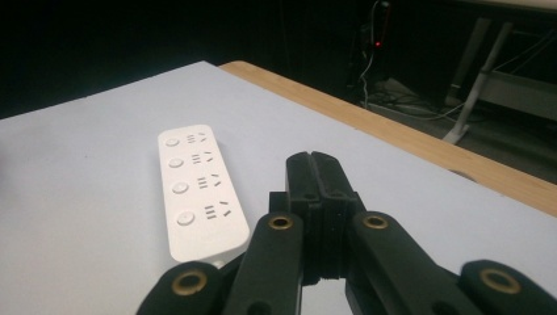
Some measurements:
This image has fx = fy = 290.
What's farther from the viewpoint: the spot at pixel column 223, row 16 or the strip seen at column 193, row 190?
the spot at pixel column 223, row 16

What's farther from the viewpoint: the spot at pixel column 482, row 32 or the spot at pixel column 44, row 183?
the spot at pixel column 482, row 32

What's farther from the viewpoint: the spot at pixel column 171, row 176 or the spot at pixel column 216, row 91?
the spot at pixel column 216, row 91

Taking 100 cm as the threshold, is the spot at pixel column 330, row 118 beyond it from the camera?
no

Checking: how far is the spot at pixel column 44, row 183 from the strip seen at column 193, row 190, in cm?
around 19.6 cm

How far into the scene is the spot at pixel column 40, row 122, counting from the camera, in cm?
around 44.0 cm

